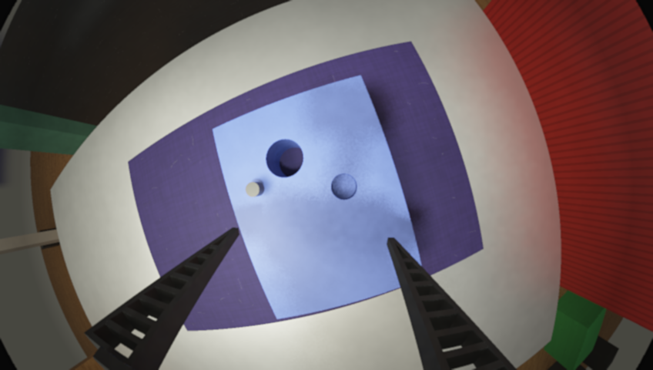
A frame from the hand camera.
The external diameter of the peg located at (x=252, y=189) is 1.2 cm.
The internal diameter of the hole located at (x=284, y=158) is 3.3 cm.
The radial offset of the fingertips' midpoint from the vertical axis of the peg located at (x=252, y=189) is 5.9 cm.
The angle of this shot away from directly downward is 3°.
